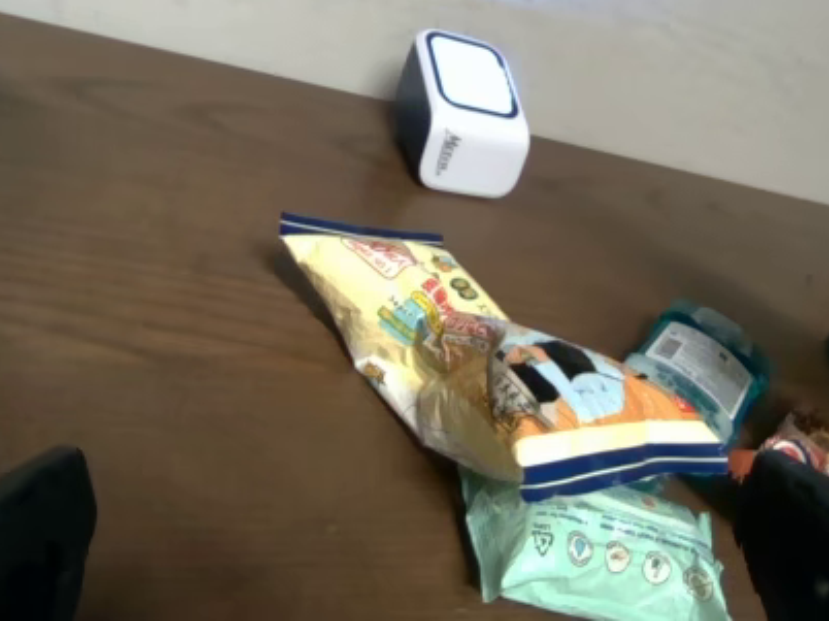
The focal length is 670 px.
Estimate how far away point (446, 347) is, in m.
0.31
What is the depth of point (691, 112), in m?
0.72
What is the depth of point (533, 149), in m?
0.66
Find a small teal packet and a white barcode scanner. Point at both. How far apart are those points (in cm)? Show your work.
Small teal packet: pixel (601, 556), depth ~ 26.1 cm
White barcode scanner: pixel (462, 133), depth ~ 49.0 cm
Offset across the image ~ 20.9 cm
Depth offset = 49.0 - 26.1 = 22.9 cm
Distance = sqrt(offset across the image**2 + depth offset**2) = sqrt(20.9**2 + 22.9**2) = 31.0 cm
